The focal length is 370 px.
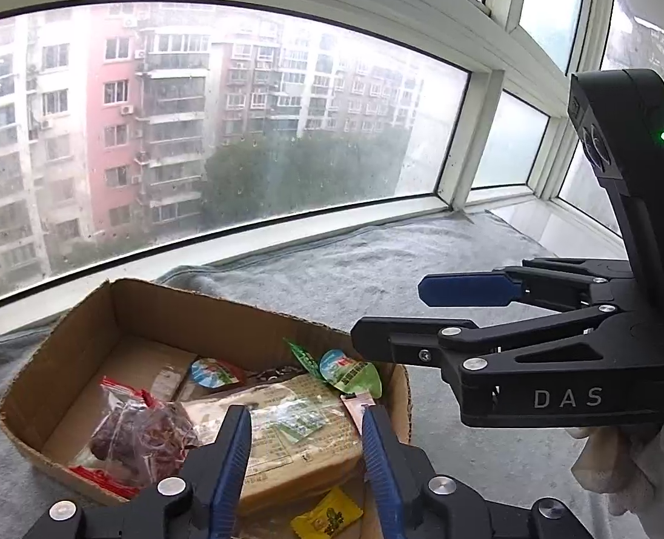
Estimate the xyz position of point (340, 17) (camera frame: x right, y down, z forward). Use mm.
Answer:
(16, -307, 377)

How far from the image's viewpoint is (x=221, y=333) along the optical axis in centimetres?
29.5

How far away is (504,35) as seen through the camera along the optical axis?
0.536 m

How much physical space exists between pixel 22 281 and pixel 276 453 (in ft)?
1.035

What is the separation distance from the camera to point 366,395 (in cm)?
25.0

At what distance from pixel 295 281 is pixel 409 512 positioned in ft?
1.243

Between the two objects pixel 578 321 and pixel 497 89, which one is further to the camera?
pixel 497 89

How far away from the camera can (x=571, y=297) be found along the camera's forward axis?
0.494ft

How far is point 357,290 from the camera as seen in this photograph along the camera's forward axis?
447 mm

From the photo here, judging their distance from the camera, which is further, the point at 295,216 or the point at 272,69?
the point at 295,216

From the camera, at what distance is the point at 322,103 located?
1.514 feet

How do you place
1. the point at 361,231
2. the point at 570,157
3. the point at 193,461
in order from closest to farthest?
the point at 193,461
the point at 361,231
the point at 570,157

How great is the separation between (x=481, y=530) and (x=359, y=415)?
18.3 cm

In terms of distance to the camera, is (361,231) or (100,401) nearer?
(100,401)

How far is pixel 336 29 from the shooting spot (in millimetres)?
404

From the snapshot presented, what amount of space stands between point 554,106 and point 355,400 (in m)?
1.155

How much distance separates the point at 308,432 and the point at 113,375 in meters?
0.174

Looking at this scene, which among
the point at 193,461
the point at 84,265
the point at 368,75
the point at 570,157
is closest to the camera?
the point at 193,461

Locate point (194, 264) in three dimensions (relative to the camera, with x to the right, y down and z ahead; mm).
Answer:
(-156, -8, 405)

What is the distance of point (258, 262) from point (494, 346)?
0.377m

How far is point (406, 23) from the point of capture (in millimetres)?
408

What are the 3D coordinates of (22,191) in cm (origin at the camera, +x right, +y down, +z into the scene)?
(-28.4, -8.6, 25.4)

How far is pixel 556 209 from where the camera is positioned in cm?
117.9
